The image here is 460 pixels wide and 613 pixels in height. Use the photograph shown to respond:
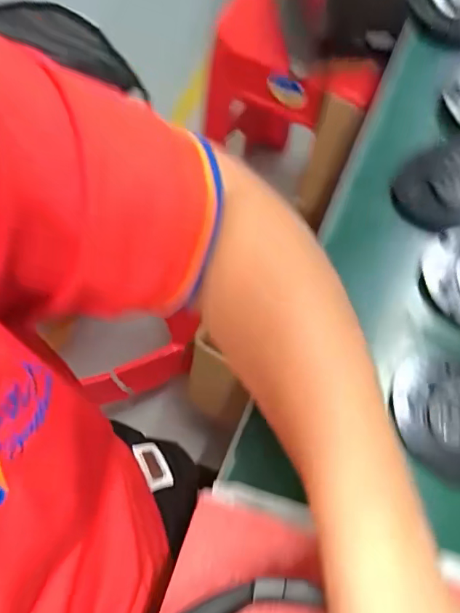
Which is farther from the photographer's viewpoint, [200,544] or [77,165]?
[200,544]

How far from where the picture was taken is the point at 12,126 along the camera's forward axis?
7.25 inches

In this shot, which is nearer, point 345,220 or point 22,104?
point 22,104

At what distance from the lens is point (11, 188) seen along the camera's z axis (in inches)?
7.33

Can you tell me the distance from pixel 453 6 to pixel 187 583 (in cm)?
46.6

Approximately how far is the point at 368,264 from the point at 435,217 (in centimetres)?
5.1

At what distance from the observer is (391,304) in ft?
1.098

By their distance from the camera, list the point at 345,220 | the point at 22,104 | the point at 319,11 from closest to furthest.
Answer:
the point at 22,104 < the point at 345,220 < the point at 319,11

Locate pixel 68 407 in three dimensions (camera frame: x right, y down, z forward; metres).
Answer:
(-0.079, 0.053, 0.234)

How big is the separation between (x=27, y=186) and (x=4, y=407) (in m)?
0.085

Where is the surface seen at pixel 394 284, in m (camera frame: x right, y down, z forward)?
(0.111, -0.006, 0.342)

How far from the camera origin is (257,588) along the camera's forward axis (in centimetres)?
20.3

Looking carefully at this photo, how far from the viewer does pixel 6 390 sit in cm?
20.0

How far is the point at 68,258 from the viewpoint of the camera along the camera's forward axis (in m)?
0.207

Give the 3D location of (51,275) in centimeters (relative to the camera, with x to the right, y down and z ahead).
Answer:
(-7.1, -0.6, 20.8)

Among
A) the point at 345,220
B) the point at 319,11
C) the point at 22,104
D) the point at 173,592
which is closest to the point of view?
the point at 22,104

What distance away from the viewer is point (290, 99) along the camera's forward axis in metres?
0.882

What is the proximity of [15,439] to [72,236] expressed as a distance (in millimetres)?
90

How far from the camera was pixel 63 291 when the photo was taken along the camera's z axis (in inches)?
8.58

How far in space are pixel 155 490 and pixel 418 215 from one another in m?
0.331

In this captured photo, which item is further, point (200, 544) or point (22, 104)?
point (200, 544)

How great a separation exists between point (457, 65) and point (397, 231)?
14.4 cm

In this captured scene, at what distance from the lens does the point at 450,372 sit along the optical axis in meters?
0.295
